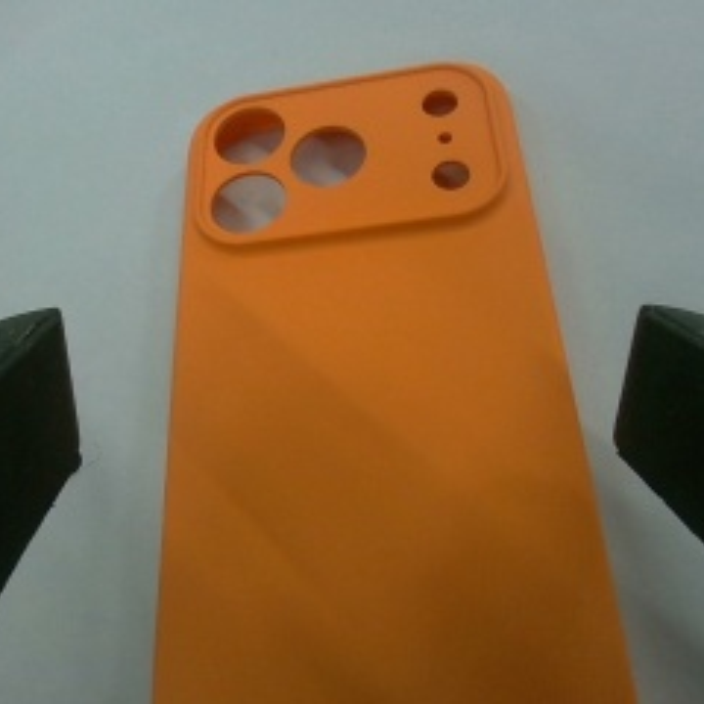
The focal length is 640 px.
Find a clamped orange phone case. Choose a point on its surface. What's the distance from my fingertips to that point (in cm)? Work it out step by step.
Where the fingertips would meet: pixel (351, 388), depth ≈ 11.2 cm
Clamped orange phone case: pixel (385, 564), depth ≈ 10.5 cm
Forward = object depth − fingertip depth = 10.5 − 11.2 = -0.7 cm
Right of the fingertips ≈ 0.5 cm
Down from the fingertips ≈ 2.9 cm
Straight-line distance = √(forward² + right² + down²) = √((-0.7)² + 0.5² + 2.9²) = 3.0 cm
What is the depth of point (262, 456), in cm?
11.6
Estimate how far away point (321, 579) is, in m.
0.106
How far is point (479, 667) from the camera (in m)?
0.096
